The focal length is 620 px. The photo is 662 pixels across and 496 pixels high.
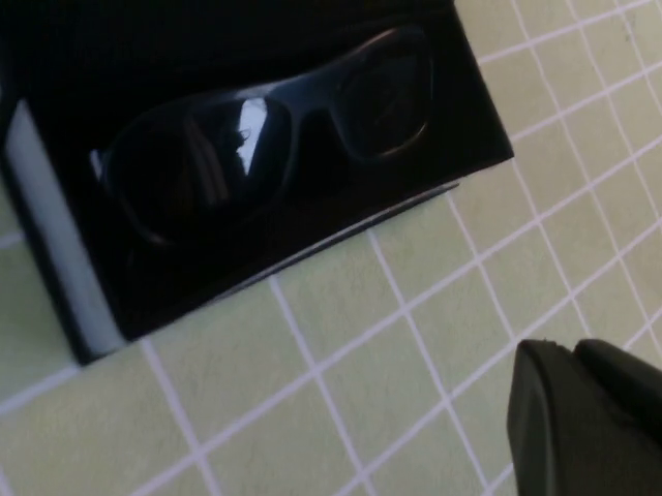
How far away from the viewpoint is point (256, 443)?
0.689 feet

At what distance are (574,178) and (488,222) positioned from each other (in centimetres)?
7.6

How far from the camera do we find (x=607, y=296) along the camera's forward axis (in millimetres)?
326

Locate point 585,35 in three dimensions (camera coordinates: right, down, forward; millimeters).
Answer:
(148, -126, 359)

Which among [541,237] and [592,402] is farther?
[541,237]

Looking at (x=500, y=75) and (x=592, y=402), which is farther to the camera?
(x=500, y=75)

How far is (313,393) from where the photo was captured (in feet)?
0.737

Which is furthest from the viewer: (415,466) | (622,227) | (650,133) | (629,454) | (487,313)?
(650,133)

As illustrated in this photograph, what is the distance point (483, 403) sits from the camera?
0.264 m

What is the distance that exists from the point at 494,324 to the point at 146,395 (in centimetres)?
15.4

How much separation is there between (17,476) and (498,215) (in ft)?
0.711

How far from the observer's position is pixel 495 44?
31.5cm

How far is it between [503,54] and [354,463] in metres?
0.214

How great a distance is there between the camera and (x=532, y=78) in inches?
12.88

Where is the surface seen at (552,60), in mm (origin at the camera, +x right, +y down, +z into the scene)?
(122, -106, 340)

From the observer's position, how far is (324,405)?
22.6cm

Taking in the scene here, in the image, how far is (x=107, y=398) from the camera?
18.9cm

